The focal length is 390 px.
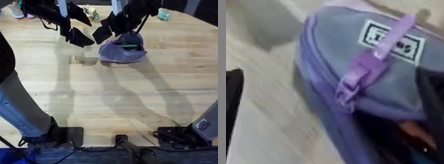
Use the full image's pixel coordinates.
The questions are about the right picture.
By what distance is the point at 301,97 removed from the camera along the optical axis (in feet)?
1.064

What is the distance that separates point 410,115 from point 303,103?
12.9cm

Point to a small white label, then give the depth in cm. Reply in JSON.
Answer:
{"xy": [410, 49], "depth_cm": 24.2}

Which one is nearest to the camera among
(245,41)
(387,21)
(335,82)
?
(335,82)

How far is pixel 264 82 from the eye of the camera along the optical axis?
0.330 m

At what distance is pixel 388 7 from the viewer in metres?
0.291

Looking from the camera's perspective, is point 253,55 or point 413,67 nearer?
point 413,67

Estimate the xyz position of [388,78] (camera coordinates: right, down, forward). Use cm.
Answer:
(3.0, -0.2, 22.5)

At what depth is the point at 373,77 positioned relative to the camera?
0.720 ft

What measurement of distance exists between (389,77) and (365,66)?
0.016 m

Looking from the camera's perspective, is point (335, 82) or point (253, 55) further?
point (253, 55)

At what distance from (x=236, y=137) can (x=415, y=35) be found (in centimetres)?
18.8

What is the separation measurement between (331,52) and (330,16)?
1.27 inches

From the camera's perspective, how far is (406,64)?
23.4cm

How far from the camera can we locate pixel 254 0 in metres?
0.316

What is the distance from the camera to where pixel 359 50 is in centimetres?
23.6

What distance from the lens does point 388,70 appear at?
9.02 inches

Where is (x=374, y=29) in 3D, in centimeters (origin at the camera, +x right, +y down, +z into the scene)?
(2.5, -3.4, 24.8)
